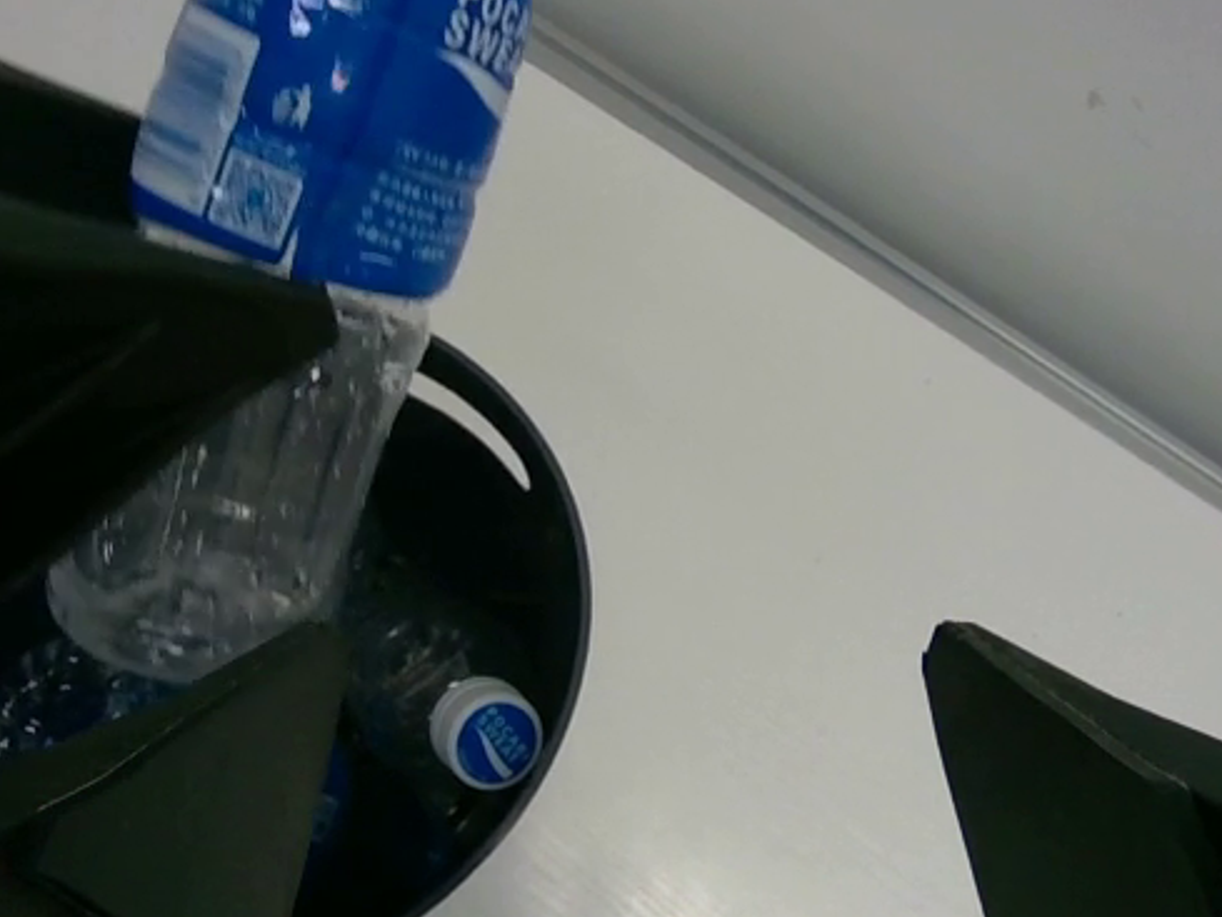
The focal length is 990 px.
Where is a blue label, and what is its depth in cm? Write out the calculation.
Location: (323, 116)
Opposite edges: (178, 27), (495, 136)
Apparent span = √((495 − 178)² + (136 − 27)²) = 335 px
Actual span ≈ 5.9 cm
Distance = focal length × actual span ÷ apparent span = 990 × 5.9 ÷ 335 = 17.4 cm
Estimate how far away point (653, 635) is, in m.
0.516
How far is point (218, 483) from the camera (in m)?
0.206
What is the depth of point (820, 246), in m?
0.640
